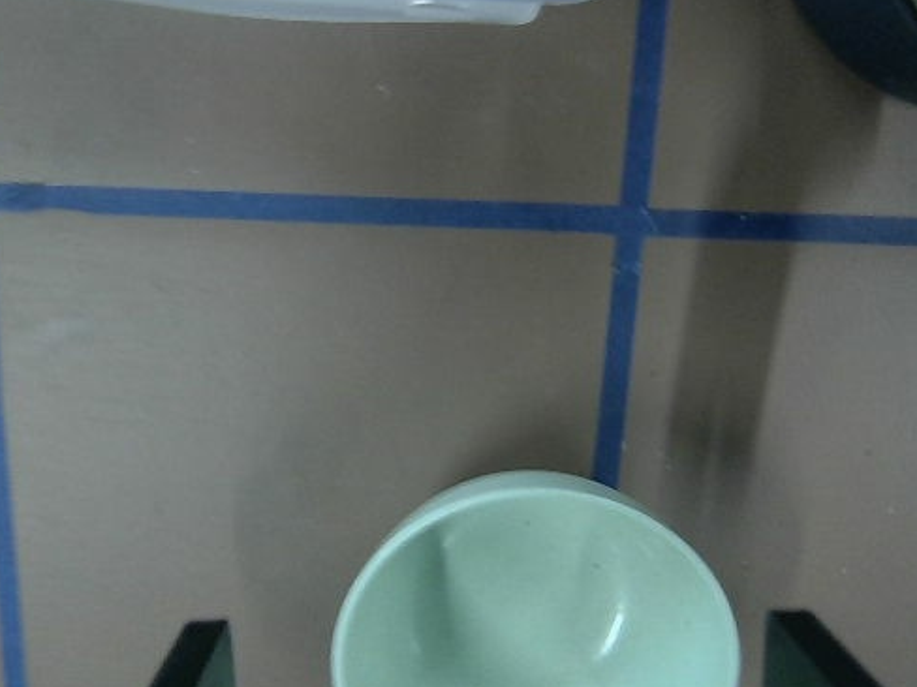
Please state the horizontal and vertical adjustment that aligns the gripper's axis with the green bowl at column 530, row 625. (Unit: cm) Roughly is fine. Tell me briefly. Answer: Move the gripper 3 centimeters right and 8 centimeters down.
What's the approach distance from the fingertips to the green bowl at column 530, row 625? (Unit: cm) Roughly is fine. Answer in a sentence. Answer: Projected onto the approach axis, the distance from the fingertips to the green bowl at column 530, row 625 comes to 18 centimeters.
